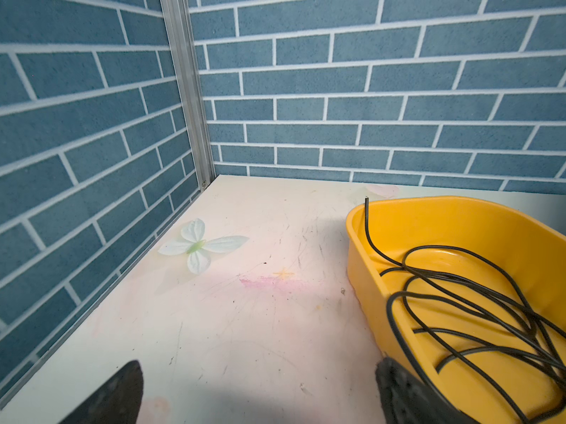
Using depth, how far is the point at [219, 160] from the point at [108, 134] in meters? 0.256
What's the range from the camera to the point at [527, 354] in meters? 0.194
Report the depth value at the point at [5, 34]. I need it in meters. 0.193
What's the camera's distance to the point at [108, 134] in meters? 0.298
